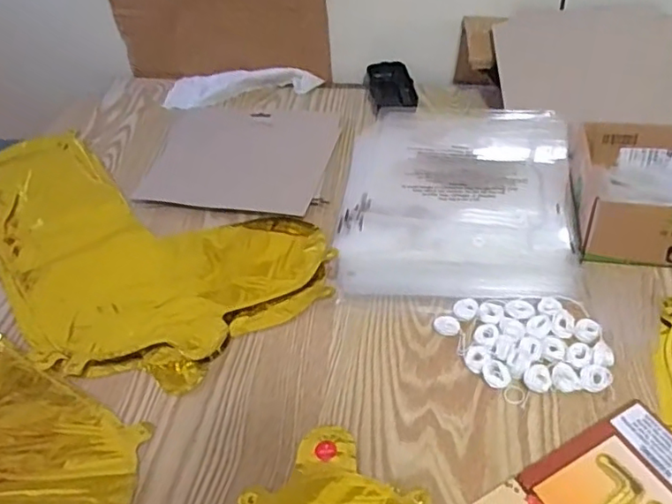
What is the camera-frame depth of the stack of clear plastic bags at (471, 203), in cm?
61.3
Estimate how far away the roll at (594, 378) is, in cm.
43.8
